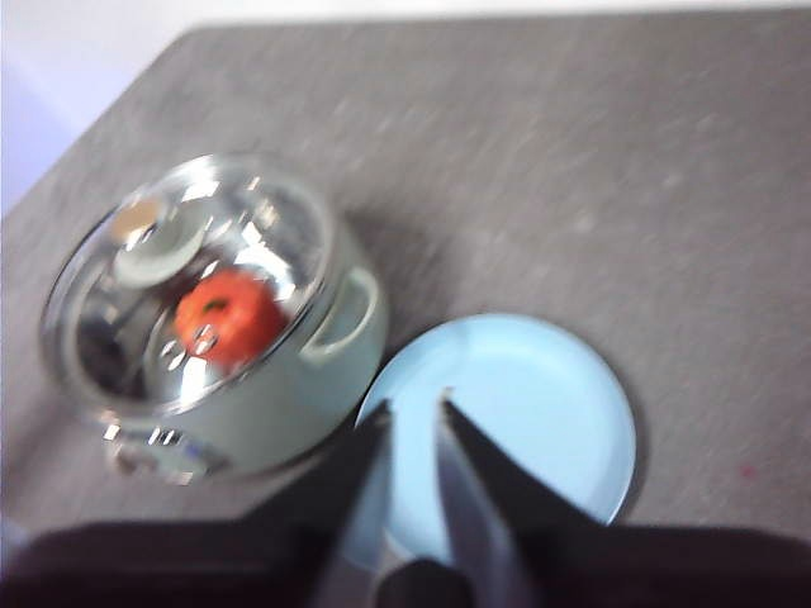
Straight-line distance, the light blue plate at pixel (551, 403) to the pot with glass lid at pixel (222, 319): 0.255 meters.
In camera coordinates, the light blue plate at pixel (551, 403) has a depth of 0.429 meters.
